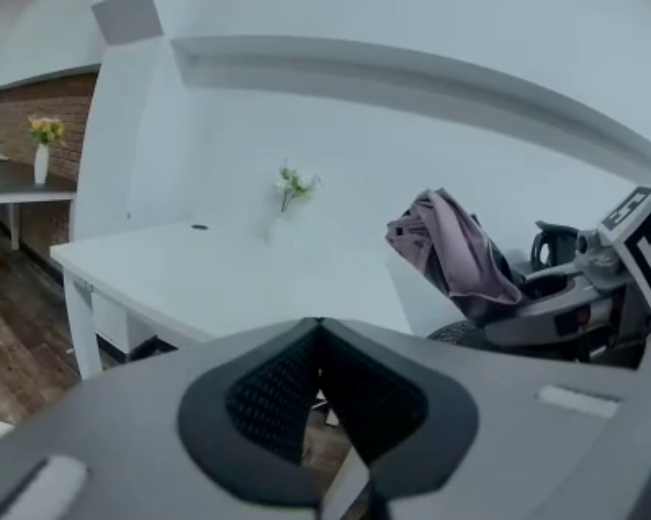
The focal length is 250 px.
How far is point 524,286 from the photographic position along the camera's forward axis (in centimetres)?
23.5

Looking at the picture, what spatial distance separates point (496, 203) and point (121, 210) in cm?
142.8

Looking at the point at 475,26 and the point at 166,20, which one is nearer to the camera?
the point at 475,26

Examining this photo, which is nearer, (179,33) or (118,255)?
(118,255)

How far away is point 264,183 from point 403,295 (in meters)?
0.669

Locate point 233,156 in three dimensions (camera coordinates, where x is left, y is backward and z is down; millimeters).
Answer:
(363, -858, -392)

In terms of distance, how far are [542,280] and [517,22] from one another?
94.7 centimetres

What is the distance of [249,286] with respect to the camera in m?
0.545

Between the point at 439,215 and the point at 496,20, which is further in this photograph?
the point at 496,20

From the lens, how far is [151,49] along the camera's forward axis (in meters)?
0.600

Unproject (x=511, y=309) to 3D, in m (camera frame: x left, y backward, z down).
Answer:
(-0.147, -0.178, 0.047)

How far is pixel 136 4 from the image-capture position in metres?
0.450

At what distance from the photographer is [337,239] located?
89.7 cm

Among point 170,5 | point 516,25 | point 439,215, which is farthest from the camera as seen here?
point 170,5

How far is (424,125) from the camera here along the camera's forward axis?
2.441ft

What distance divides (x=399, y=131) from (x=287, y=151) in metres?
0.417

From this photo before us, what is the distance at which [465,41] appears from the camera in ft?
1.695

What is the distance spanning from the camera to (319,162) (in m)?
0.826

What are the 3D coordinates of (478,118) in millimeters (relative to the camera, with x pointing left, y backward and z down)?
(-566, -711, -480)

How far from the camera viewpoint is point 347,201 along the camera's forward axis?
854 millimetres

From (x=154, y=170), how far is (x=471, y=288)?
3.619 feet

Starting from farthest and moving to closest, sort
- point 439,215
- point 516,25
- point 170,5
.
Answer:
point 170,5 → point 516,25 → point 439,215

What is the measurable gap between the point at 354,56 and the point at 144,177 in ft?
3.035
